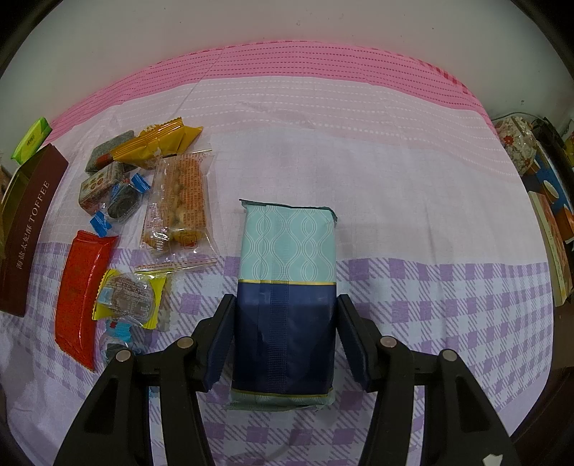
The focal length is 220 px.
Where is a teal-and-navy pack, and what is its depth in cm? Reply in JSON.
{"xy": [283, 363], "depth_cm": 9.6}
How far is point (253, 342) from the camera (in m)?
0.10
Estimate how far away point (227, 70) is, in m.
0.24
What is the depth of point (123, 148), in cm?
13.9
